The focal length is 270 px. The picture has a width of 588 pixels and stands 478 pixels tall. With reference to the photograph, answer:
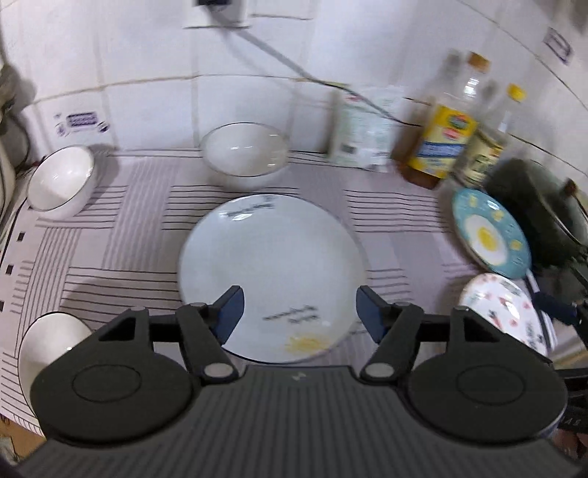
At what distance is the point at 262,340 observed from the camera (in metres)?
0.240

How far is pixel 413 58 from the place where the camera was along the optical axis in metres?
0.330

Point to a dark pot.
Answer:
(540,217)

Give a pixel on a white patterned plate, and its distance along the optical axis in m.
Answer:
[504, 313], 0.310 m

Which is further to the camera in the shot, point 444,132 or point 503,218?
point 503,218

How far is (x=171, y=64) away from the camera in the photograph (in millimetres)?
295

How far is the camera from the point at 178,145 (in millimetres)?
404

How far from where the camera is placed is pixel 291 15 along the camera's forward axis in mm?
270

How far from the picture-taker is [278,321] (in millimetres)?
263

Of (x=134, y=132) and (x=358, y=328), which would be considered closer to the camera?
(x=358, y=328)

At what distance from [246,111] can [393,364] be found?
0.396m

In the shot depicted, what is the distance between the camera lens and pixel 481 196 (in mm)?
443

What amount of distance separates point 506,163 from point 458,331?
68.8cm

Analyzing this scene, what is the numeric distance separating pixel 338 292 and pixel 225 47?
13.16 inches

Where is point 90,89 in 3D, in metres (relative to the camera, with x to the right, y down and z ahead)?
(-0.310, -0.206, 0.282)

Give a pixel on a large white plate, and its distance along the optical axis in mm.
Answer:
[272, 268], 298 mm

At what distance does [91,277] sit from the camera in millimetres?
251

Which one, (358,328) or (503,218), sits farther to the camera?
(503,218)

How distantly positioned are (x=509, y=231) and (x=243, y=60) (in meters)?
0.545

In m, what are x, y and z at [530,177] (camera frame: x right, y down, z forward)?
(0.490, -0.107, 0.414)
